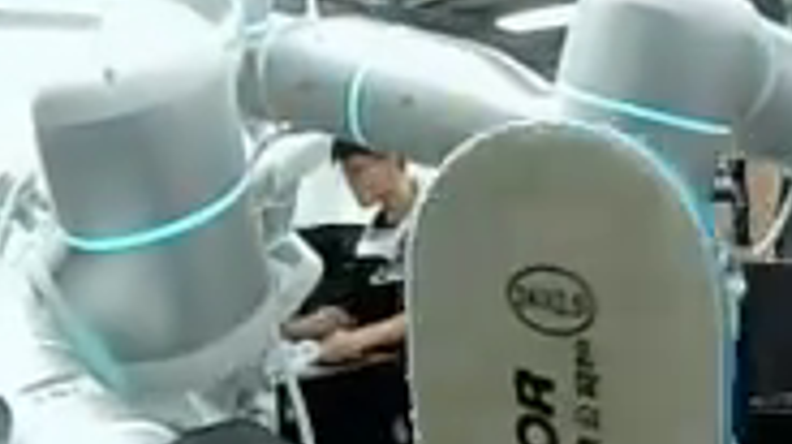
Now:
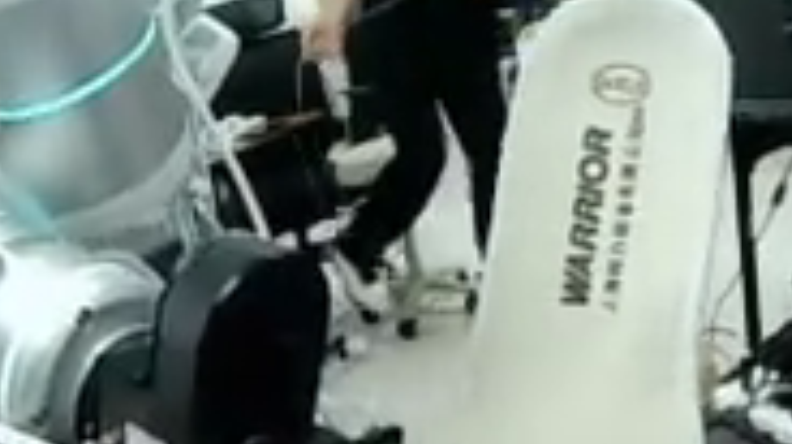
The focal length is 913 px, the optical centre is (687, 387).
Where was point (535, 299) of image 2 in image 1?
moved
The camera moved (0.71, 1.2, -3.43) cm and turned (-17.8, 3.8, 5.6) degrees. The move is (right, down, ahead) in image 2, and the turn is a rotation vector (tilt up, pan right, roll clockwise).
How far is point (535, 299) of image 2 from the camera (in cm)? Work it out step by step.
Same point in image 1: it moved, so can't triangulate
Estimated depth ≈ 26.3 cm
